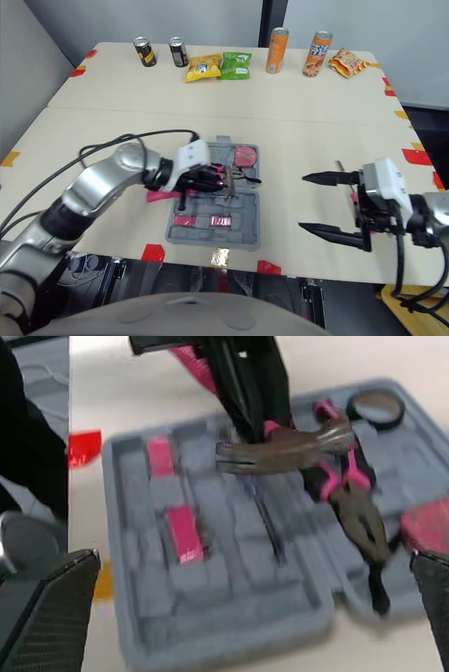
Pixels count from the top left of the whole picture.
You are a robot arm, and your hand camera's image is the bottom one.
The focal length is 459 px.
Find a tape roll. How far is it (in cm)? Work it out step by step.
Pixel: (377, 407)
Endpoints: (347, 410), (403, 410)
Apparent size = 403 − 347 = 56 px
Real size ≈ 4.4 cm
Depth = focal length × real size / apparent size = 459 × 4.4 / 56 = 36.1 cm
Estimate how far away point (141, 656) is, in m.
0.243
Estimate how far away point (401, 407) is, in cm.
35.8
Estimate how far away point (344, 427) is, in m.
0.245
